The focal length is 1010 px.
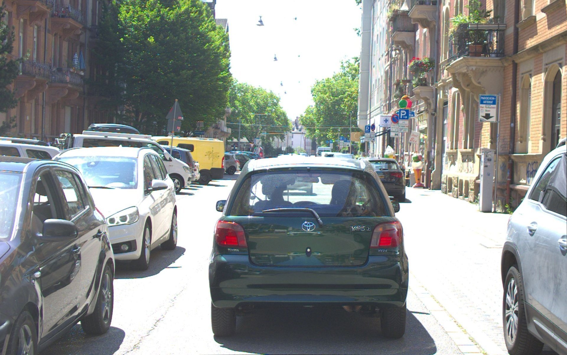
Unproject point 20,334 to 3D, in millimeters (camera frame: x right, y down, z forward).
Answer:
(-1546, 940, 5985)

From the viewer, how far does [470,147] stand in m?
35.7

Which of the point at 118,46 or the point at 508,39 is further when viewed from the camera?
the point at 118,46

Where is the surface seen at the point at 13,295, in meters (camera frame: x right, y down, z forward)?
(-1.62, 0.73, 6.10)

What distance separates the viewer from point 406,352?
7.87m

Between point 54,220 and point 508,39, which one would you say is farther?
point 508,39

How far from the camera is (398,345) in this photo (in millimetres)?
8044

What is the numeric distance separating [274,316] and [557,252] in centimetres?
255

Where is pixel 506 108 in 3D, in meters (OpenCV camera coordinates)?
(6.10, -1.75, 27.50)

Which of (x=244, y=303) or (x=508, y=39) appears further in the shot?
(x=508, y=39)

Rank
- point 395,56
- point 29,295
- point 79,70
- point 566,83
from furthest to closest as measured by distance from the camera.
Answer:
point 395,56 → point 79,70 → point 566,83 → point 29,295

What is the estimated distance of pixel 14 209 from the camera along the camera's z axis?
865 cm

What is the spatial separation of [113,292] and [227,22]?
223ft

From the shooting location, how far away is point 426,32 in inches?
2068

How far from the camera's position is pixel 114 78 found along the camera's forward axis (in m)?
62.8

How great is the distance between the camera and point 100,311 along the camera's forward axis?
8.40 metres

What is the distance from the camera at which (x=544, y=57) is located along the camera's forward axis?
25.2 metres

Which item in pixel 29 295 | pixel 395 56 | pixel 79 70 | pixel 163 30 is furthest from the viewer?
pixel 395 56

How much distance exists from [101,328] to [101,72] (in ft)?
196

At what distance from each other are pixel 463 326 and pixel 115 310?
10.2ft

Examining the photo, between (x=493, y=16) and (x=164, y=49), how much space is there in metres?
34.9

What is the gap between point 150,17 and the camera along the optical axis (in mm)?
61113

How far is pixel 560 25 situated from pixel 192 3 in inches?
1645
